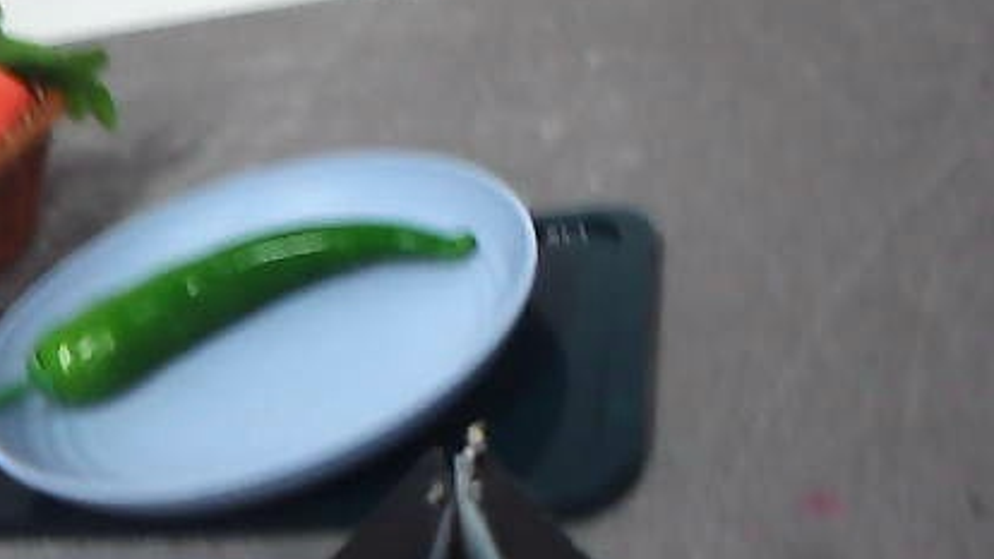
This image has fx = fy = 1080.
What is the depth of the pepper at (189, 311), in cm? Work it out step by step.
Actual size ≈ 14.2 cm
Endpoints: (28, 376), (407, 225)
Size in pixels = √((407 − 28)² + (376 − 225)²) = 408 px
Distance = focal length × actual size ÷ size in pixels = 1080 × 14.2 ÷ 408 = 37.6 cm
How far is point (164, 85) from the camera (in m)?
0.675
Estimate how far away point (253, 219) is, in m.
0.444
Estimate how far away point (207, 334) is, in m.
0.399
